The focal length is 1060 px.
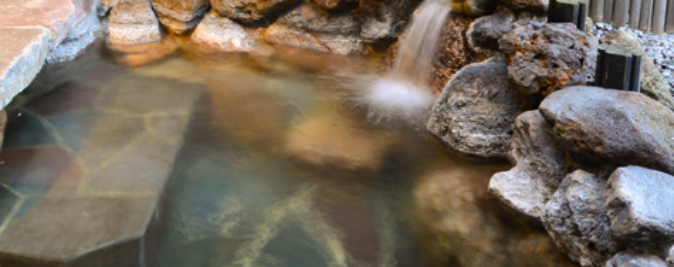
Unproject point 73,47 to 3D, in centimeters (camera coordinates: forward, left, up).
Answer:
(474, 121, 40)

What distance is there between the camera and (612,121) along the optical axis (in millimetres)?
3383

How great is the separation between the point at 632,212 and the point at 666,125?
20.2 inches

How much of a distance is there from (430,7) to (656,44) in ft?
3.02

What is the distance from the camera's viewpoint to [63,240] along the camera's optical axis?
9.92 ft

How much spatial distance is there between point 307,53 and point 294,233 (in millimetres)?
1869

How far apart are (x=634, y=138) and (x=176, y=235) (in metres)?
1.41

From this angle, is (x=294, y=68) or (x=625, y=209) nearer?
(x=625, y=209)

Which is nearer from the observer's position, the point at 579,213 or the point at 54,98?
the point at 579,213

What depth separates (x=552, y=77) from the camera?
3.79m

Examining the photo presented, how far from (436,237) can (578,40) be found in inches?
36.2

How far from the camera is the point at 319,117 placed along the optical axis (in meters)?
4.31

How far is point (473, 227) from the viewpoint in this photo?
349 cm

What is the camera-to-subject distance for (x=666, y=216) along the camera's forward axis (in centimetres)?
301

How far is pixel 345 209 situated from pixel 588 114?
814mm

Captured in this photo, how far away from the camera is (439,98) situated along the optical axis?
4222mm

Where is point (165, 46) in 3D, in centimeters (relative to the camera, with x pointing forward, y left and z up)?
(507, 83, 42)

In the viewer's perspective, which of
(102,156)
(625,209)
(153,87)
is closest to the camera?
(625,209)

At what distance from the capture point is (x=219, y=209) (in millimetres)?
3459

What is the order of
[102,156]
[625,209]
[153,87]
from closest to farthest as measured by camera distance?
1. [625,209]
2. [102,156]
3. [153,87]

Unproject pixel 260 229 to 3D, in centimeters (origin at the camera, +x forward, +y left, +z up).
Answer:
(337, 25, -31)

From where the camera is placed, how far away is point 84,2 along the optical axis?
4712mm

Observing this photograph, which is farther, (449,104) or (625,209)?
(449,104)
